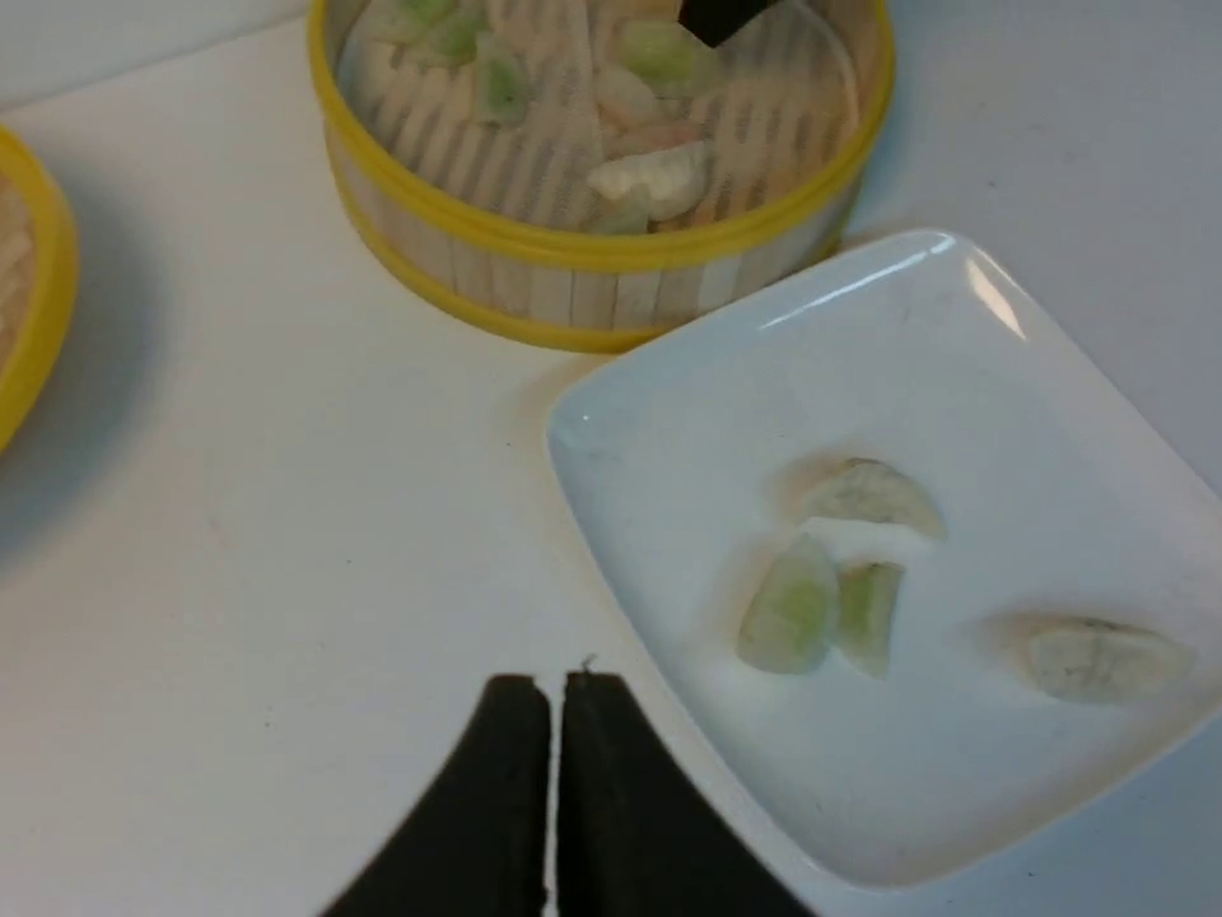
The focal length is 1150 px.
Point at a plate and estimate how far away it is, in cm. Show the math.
Location: (894, 361)
Edges: (783, 283), (1072, 810)
Apparent size = √((1072 - 783)² + (810 - 283)²) = 601 px
Real size ≈ 24.0 cm
Depth = focal length × real size / apparent size = 1150 × 24.0 / 601 = 45.9 cm
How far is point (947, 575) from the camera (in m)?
0.464
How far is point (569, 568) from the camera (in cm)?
45.9
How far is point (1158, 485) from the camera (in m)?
0.485
